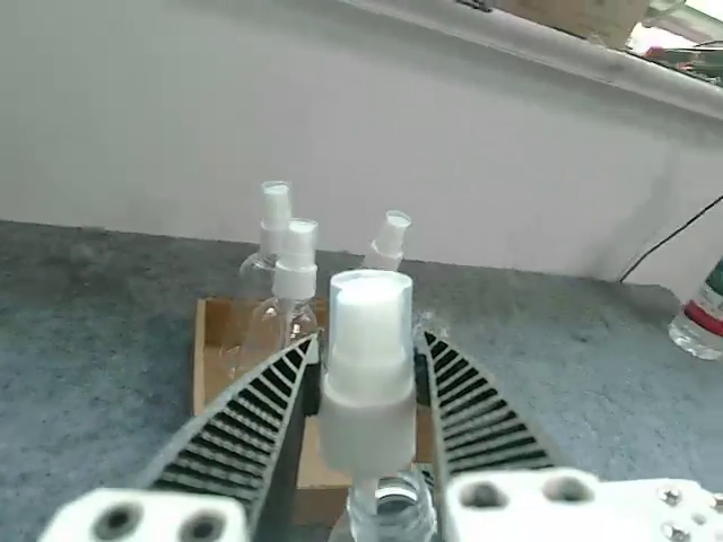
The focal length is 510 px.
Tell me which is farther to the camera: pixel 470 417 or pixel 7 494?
pixel 7 494

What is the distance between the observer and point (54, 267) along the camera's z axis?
1.258 ft

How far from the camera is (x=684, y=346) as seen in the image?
1.818ft

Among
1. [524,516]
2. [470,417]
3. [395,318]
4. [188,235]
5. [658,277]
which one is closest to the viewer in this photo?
[524,516]

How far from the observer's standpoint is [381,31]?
413mm

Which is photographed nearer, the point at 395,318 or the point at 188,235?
the point at 395,318

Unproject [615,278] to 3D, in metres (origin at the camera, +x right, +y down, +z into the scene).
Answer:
(0.324, 0.010, 0.655)

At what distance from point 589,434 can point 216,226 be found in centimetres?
36.7

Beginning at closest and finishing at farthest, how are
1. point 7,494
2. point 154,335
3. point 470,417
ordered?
point 470,417 → point 7,494 → point 154,335

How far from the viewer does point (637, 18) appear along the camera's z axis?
0.470 metres

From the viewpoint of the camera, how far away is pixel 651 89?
485mm

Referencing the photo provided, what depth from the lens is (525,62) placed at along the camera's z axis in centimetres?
45.8

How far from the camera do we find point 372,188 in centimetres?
50.0

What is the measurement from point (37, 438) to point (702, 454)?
47.3 cm

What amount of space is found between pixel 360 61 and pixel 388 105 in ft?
0.152

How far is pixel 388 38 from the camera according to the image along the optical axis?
1.372 feet

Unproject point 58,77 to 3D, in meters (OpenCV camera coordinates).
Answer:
(-0.226, -0.144, 0.381)

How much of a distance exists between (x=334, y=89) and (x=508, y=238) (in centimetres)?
26.5

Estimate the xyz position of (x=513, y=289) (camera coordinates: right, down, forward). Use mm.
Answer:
(166, 21, 556)

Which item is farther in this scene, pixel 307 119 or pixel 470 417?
pixel 307 119

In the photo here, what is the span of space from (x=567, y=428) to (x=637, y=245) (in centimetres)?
33.5

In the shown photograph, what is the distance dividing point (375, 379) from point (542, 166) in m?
0.472

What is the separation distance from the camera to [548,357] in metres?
0.466
